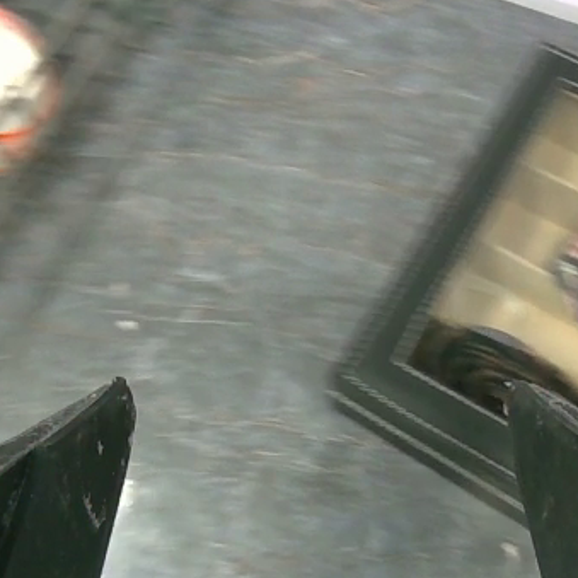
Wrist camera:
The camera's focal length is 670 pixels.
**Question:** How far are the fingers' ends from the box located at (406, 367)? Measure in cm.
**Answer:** 18.5 cm

